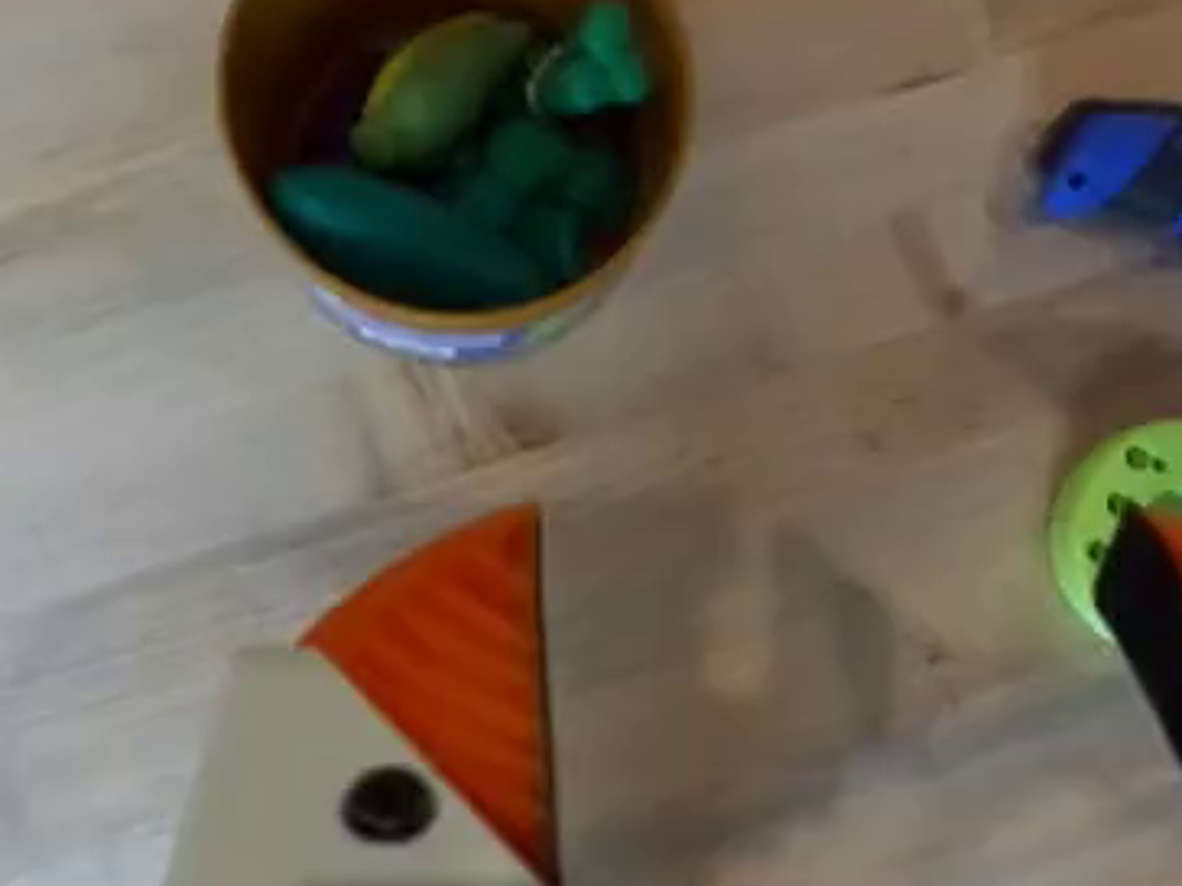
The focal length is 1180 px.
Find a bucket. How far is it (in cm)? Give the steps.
Pixel: (323, 8)
Endpoints: (235, 160), (680, 160)
Span in the image = 680 - 235 = 445 px
Physical span: about 13.9 cm
Depth = focal length * physical span / span in the image = 1180 * 13.9 / 445 = 36.9 cm
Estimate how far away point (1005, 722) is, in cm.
46.4
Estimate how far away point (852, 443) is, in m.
0.458
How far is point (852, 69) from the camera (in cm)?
45.7
